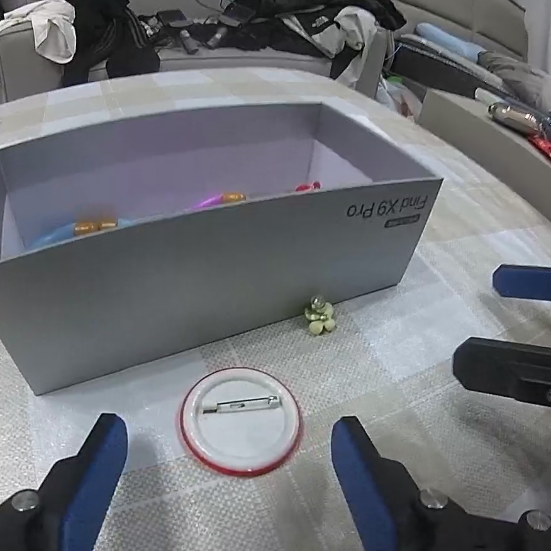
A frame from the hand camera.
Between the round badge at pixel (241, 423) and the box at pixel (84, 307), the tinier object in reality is the round badge.
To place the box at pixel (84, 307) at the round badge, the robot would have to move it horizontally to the right in the image.
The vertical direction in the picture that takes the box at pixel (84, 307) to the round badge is down.
